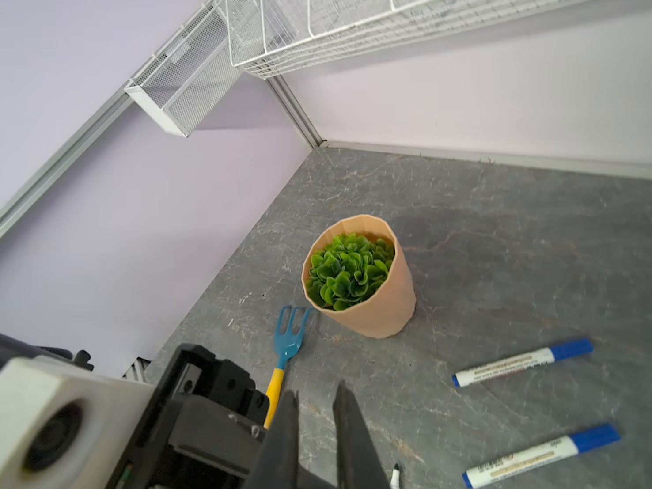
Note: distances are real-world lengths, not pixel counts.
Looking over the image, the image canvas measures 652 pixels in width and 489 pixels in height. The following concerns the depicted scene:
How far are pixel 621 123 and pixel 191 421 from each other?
0.528 meters

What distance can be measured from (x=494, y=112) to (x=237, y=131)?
22.13 inches

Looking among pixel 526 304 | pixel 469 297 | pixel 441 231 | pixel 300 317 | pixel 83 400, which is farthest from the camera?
pixel 300 317

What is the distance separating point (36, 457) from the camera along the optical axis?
8.5 centimetres

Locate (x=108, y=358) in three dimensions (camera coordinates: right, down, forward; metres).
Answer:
(-0.517, 0.253, 0.688)

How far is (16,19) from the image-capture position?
0.463 meters

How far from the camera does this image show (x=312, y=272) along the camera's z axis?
0.401m

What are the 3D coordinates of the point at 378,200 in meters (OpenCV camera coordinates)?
(0.103, -0.081, 0.589)

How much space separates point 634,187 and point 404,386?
0.358 m

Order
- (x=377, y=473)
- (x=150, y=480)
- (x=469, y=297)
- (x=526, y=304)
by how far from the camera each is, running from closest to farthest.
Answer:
(x=377, y=473) → (x=150, y=480) → (x=526, y=304) → (x=469, y=297)

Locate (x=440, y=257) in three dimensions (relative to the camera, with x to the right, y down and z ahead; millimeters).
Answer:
(171, 18, 454)

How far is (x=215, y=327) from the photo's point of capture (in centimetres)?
64.7

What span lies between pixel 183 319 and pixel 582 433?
73.6 centimetres

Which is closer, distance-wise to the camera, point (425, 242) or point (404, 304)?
point (404, 304)

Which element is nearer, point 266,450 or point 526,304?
point 266,450

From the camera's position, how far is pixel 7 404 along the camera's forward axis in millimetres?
79

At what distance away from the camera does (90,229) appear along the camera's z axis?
1.968 ft

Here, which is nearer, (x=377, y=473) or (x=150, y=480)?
(x=377, y=473)

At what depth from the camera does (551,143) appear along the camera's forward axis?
0.449 meters

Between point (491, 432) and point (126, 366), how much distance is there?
30.76 inches

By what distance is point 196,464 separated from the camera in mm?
142

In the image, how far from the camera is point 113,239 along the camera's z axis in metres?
0.628

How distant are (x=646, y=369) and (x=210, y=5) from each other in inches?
33.37
